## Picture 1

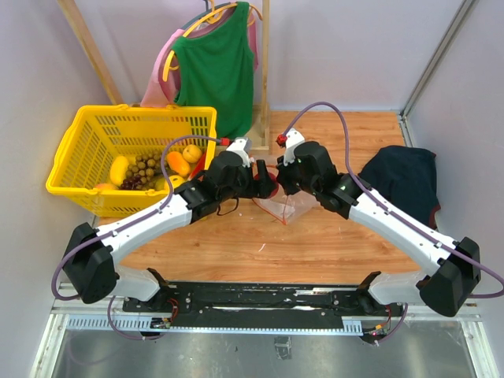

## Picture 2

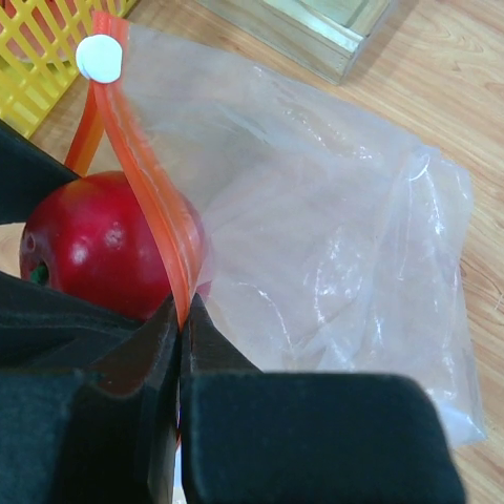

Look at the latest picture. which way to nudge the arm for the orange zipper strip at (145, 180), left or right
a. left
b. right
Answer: a.
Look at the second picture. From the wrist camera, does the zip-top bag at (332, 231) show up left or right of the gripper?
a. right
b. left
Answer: a.
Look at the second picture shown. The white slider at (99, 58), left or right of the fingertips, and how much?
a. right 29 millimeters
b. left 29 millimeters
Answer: b.
